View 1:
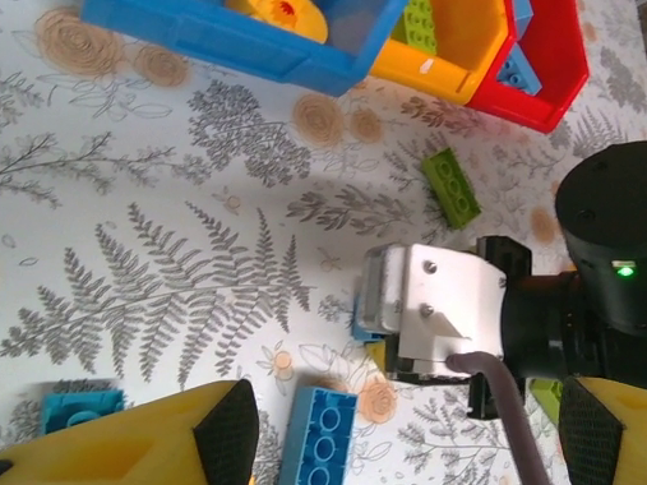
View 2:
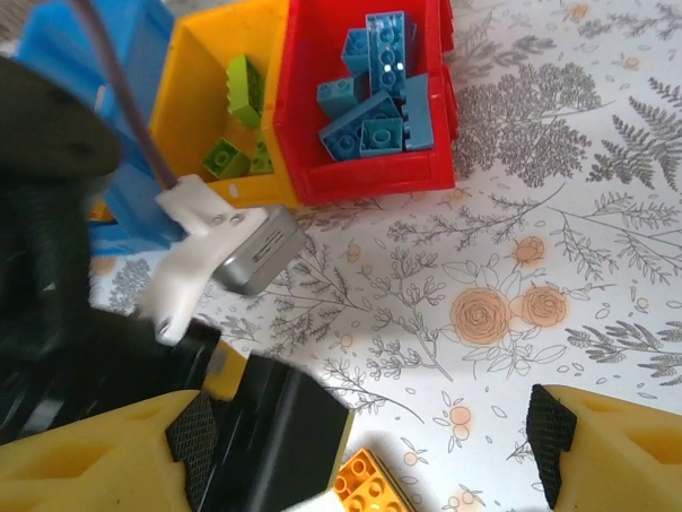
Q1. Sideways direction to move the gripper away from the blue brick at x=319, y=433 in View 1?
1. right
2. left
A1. 1

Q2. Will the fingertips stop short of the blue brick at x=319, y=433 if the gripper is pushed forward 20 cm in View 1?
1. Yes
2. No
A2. 2

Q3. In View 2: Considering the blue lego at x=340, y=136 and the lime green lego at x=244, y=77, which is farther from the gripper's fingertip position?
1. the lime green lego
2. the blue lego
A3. 1

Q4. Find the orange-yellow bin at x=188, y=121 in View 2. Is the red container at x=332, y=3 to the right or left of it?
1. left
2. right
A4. 2

